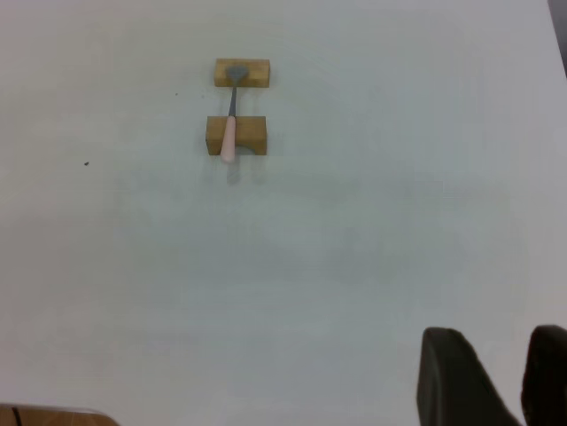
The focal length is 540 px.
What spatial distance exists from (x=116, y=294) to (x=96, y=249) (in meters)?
0.051

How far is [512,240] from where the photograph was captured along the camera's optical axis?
1.731ft

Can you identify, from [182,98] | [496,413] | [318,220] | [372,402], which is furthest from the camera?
[182,98]

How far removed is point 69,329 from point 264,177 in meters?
0.234

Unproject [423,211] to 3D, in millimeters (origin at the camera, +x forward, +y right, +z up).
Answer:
(541, 145, 6)

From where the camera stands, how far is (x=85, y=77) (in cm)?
61.8

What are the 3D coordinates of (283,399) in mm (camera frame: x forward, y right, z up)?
(450, 4, -151)

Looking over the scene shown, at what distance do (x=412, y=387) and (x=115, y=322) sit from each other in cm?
26.3

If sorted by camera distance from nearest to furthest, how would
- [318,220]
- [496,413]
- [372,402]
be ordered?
[496,413]
[372,402]
[318,220]

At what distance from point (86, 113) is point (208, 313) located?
0.271 metres

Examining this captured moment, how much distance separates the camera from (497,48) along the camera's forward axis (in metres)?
0.654

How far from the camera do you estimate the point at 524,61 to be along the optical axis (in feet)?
2.112

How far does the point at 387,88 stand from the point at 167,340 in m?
0.369

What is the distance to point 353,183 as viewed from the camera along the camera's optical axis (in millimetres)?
556

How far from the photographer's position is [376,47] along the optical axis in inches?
25.63

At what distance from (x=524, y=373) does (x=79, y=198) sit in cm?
44.1

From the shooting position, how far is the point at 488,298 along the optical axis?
49.7cm

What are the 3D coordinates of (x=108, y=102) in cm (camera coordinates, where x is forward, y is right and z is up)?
(60.1, -18.9, 12.7)

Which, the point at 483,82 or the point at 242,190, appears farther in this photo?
the point at 483,82

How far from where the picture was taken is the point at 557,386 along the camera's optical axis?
4.54 inches

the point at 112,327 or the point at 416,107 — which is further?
the point at 416,107

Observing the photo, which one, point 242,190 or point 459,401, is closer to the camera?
point 459,401

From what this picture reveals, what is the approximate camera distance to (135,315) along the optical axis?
483 millimetres
